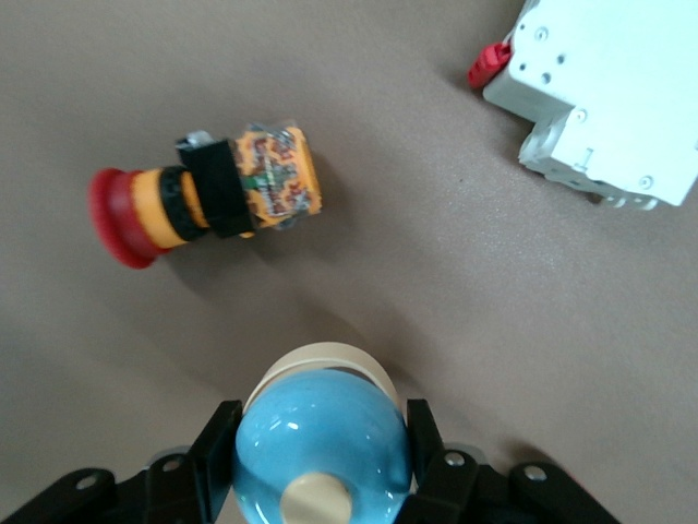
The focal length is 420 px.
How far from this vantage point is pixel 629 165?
127 mm

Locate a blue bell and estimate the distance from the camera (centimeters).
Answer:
(322, 436), 11.8 centimeters

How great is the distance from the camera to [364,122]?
0.537 feet

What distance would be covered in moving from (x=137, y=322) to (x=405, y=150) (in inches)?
5.43

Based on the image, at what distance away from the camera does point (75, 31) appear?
0.543 ft

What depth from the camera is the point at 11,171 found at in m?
0.179

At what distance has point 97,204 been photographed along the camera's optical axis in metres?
0.141

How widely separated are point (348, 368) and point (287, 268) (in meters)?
0.053

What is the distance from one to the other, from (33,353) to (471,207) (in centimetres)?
20.8

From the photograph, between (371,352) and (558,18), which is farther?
(371,352)

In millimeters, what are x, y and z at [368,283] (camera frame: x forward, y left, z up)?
(175, -7, -8)

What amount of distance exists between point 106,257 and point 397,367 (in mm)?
135

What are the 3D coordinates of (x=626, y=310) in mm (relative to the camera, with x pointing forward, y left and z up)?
(169, -111, -19)

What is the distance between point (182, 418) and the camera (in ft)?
0.638

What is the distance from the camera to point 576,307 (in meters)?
0.170

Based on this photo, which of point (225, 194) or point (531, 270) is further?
point (531, 270)

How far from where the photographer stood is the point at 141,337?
0.619 ft
